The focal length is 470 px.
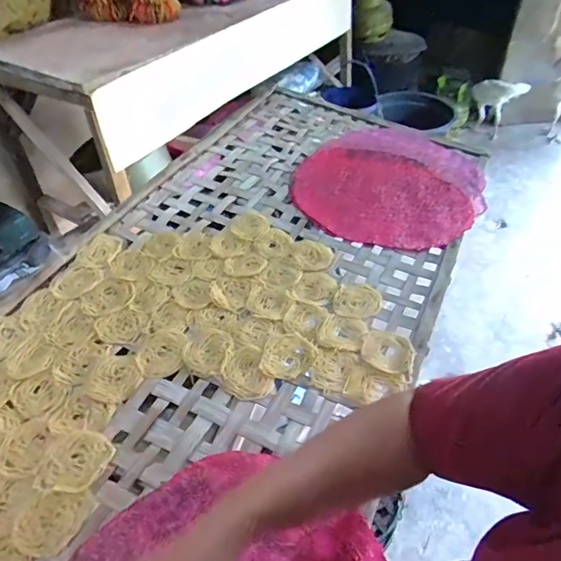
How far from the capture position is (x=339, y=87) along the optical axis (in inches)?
102.74

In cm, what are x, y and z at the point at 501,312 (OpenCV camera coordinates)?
(94.2, 13.5, 198.7)

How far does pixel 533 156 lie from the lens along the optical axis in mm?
2488

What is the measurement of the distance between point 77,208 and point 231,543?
193.4 centimetres

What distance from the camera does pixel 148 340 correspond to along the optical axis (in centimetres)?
68.0

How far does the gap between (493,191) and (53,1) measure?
2.170m

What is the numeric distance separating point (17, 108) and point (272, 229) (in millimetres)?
1440

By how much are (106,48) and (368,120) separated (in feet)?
3.506

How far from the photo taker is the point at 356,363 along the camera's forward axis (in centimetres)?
65.1

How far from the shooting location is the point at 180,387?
63.2cm

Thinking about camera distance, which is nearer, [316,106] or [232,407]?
[232,407]

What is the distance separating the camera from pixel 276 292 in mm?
754

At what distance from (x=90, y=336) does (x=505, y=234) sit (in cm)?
203.2

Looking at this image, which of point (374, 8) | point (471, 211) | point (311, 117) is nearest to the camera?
point (471, 211)

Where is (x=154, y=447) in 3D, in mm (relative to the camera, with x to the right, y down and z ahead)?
(-154, 205, 573)

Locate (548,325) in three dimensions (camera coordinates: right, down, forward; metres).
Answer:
(1.078, 0.181, 1.876)

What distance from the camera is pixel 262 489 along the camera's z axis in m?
0.375

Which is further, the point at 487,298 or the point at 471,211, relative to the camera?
the point at 487,298

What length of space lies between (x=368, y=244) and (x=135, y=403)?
1.540ft

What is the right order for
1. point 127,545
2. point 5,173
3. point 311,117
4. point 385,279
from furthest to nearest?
point 5,173, point 311,117, point 385,279, point 127,545

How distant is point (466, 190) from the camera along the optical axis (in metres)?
0.966

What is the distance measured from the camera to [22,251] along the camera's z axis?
153.0 centimetres

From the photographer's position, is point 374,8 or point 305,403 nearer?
point 305,403
